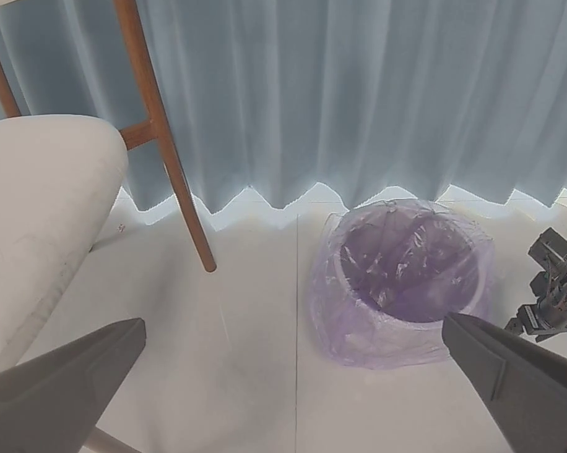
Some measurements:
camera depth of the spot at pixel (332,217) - 833 millimeters.
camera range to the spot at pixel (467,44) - 507 millimeters.
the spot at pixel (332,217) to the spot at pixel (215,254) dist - 312 millimeters.
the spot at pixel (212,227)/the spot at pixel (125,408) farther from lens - The spot at pixel (212,227).
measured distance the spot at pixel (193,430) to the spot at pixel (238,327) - 213 millimeters.
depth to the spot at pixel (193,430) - 512 millimeters.
